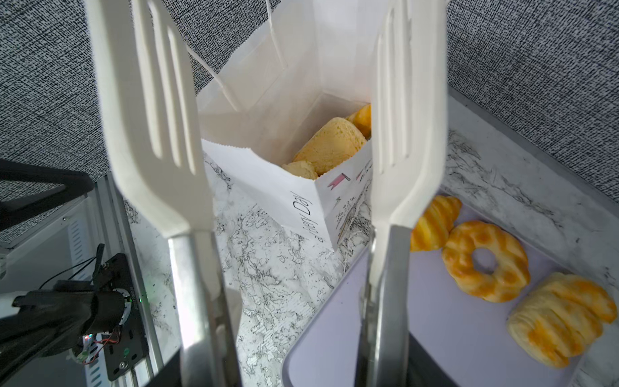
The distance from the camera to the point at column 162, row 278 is 0.43 meters.
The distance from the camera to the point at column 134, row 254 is 0.46 meters.
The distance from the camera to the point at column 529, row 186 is 0.38 meters.
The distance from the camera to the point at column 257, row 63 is 0.23 meters.
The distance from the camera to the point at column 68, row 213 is 0.53 meters.
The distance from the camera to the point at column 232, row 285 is 0.41 meters.
